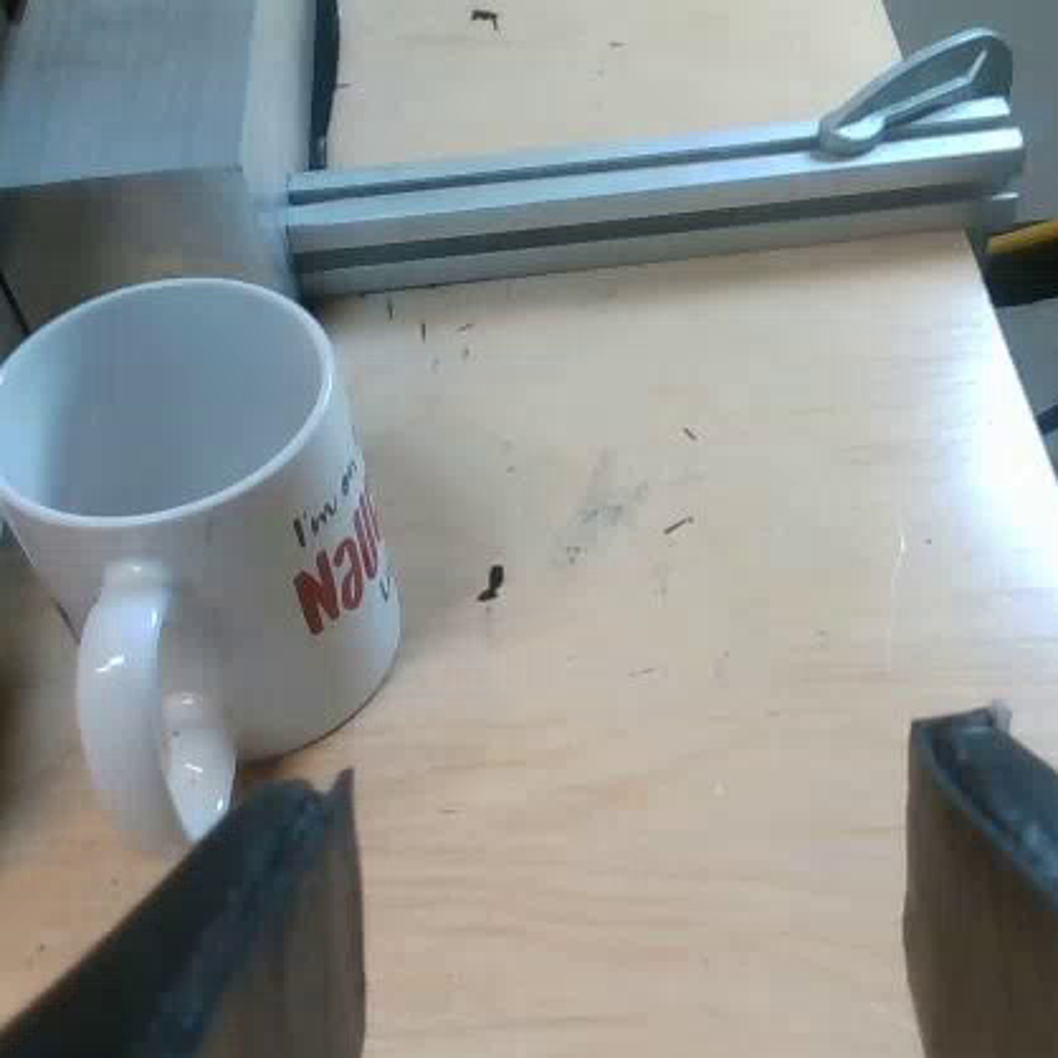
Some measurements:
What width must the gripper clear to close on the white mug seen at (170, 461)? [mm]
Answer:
74 mm
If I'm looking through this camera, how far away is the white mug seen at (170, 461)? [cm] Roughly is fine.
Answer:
41 cm
